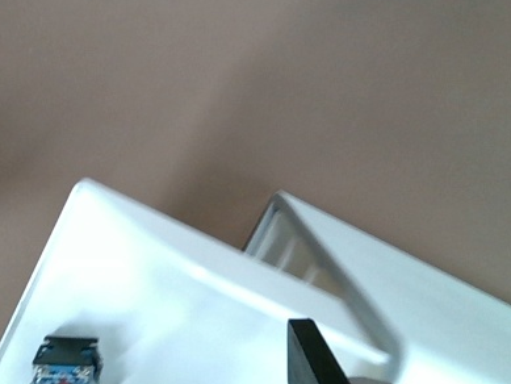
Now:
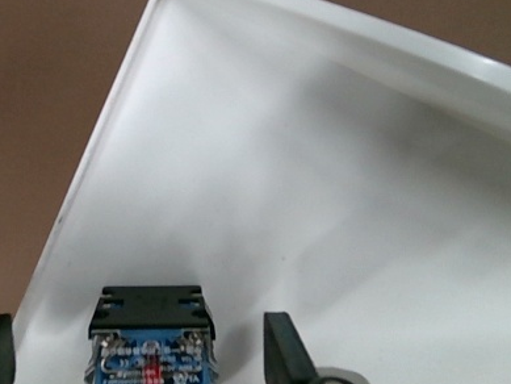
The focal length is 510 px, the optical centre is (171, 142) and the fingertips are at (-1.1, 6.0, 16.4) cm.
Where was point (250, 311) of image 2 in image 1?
[125, 353]
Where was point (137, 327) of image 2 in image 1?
[56, 364]
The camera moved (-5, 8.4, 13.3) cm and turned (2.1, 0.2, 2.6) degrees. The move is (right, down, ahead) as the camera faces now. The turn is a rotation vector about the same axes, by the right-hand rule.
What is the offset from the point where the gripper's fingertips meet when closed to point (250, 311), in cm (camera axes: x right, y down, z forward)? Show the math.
In image 1: (125, 353)
Lens distortion: small
With the camera's turn undone = (125, 353) rotated by (-2.1, -0.2, -2.6) degrees = (133, 377)
Parallax in x = 133 - 250 = -117 px
Pixels from centre = 133 - 171 = -38 px
Depth = (focal length * move right - pixels from centre * move ahead) / parallax = (510 * (-5) - (-38) * 13.3) / (-117) = (-2550 - (-505.4)) / (-117) = -2044.6 / (-117) = 17.5 cm
Right of the camera = (x - centre x) * depth / focal length = (250 - 171) * 17.5 / 510 = 2.7 cm
Down from the camera = (y - centre y) * depth / focal length = (311 - 142) * 17.5 / 510 = 5.8 cm
From the fingertips = (right, down, depth) - fingertips = (2.7, 5.8, 17.5) - (-1.1, 6.0, 16.4) = (3.8, -0.2, 1.1) cm
Would closing now pinch that exact spot? maybe
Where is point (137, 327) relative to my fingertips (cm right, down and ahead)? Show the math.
In image 1: (56, 364)
Lens distortion: small
With the camera's turn undone = (56, 364) rotated by (-2.1, -0.2, -2.6) degrees = (63, 392)
Parallax in x = 63 - 137 = -74 px
Pixels from centre = 63 - 171 = -108 px
Depth = (focal length * move right - pixels from centre * move ahead) / parallax = (510 * (-5) - (-108) * 13.3) / (-74) = (-2550 - (-1436.4)) / (-74) = -1113.6 / (-74) = 15.0 cm
Right of the camera = (x - centre x) * depth / focal length = (137 - 171) * 15.0 / 510 = -1.0 cm
Down from the camera = (y - centre y) * depth / focal length = (327 - 142) * 15.0 / 510 = 5.4 cm
From the fingertips = (right, down, depth) - fingertips = (-1.0, 5.4, 15.0) - (-1.1, 6.0, 16.4) = (0.1, -0.6, -1.4) cm
Would closing now pinch that exact spot? yes
